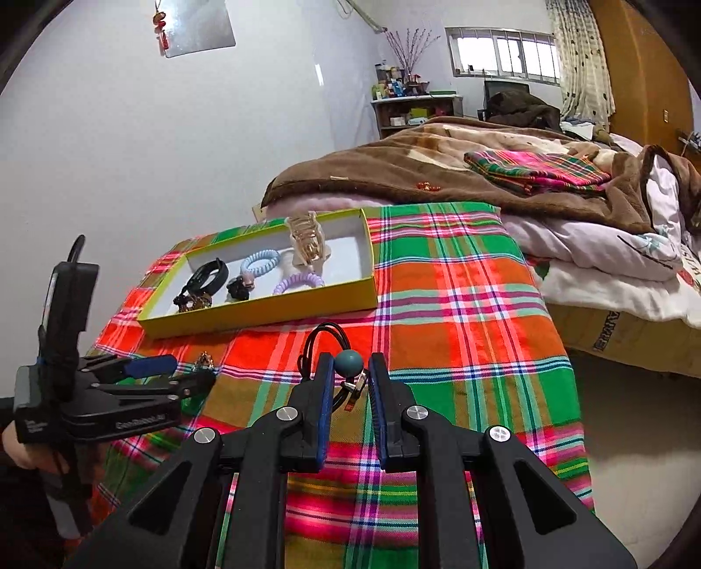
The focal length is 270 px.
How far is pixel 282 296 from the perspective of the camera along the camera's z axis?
0.22m

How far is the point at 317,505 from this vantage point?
118 mm

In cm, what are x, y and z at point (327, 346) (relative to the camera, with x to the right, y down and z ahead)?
(-1.6, 4.1, 20.9)

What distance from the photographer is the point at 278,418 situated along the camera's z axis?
0.239 ft

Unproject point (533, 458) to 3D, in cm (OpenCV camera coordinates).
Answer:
(4.9, 4.3, 4.8)

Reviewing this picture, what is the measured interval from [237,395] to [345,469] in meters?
0.10

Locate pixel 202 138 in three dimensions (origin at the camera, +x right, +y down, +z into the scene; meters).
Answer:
(-0.629, -0.667, 0.892)

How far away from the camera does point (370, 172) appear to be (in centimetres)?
54.5

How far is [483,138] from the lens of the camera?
32.21 inches

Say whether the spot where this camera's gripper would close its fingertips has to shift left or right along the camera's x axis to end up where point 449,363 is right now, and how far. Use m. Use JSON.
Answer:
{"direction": "right", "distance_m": 0.069}

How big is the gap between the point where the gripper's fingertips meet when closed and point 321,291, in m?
0.10

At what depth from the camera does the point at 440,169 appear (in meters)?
0.58

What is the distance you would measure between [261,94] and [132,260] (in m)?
1.01

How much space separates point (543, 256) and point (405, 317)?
0.36m

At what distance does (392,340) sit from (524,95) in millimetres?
2446

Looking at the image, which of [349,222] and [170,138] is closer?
[349,222]

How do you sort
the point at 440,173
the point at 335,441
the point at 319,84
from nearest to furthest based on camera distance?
the point at 335,441, the point at 440,173, the point at 319,84

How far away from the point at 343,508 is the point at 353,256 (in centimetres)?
24.8

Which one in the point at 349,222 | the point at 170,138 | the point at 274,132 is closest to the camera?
the point at 349,222

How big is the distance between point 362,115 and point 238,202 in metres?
1.38

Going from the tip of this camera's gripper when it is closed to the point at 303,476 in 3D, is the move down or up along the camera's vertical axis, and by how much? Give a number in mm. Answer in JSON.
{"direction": "down", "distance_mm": 74}

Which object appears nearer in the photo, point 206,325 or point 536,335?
point 536,335

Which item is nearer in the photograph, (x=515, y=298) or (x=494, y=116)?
(x=515, y=298)

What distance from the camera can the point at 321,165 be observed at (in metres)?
0.59

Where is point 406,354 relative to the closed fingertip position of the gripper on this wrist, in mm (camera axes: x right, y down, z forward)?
(40, 7, 59)

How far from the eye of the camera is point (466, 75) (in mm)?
1655

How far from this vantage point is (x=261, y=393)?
0.615ft
